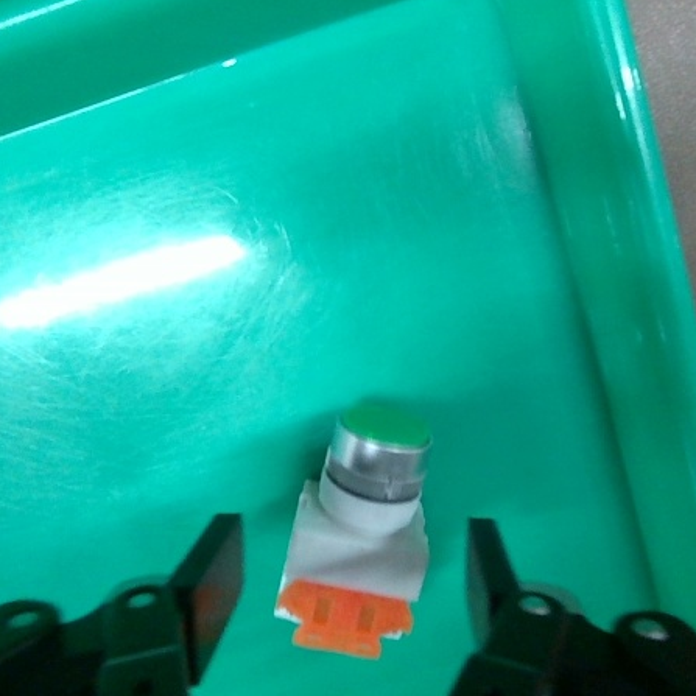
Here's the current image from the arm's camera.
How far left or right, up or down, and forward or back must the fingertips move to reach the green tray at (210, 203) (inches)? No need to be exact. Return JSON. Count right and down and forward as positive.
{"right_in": -2, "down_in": -4, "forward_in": 0}
